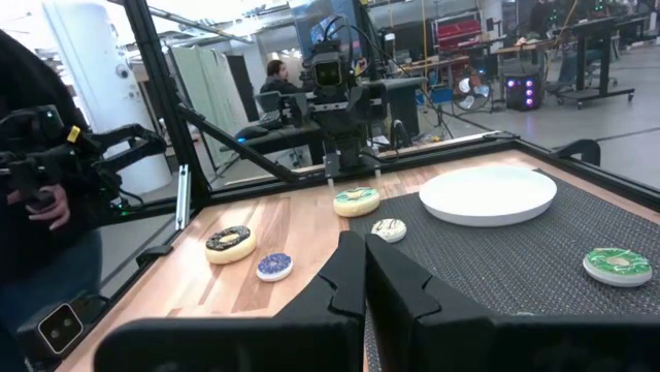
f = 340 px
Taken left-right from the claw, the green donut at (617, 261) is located 261 mm to the right.
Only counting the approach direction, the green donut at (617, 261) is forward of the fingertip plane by 179 mm.
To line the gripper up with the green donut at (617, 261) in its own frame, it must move 123 mm down.
